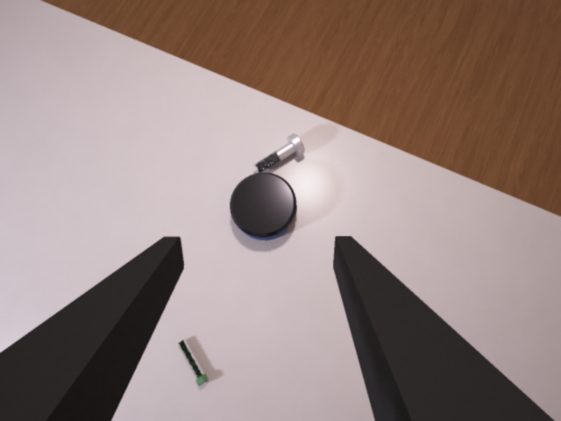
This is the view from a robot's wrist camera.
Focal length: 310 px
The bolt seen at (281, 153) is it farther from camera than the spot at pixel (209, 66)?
no
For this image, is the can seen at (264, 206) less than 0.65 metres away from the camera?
yes
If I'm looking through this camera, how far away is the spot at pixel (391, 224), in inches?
16 inches
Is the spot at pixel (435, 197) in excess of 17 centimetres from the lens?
yes
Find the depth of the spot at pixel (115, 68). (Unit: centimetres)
49 centimetres
